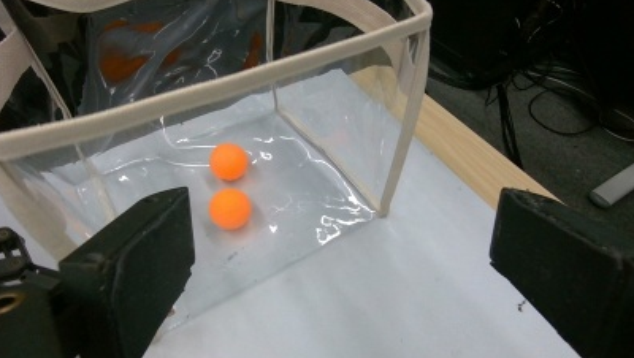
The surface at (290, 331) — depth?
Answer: Around 29 cm.
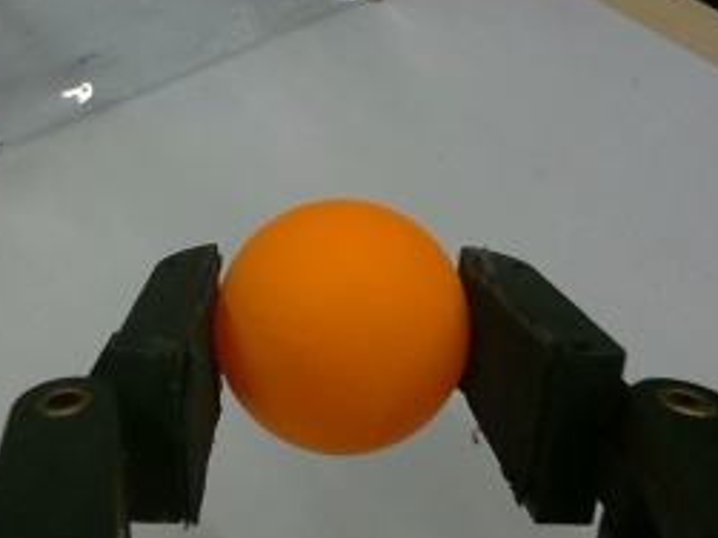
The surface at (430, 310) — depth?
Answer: Around 8 cm.
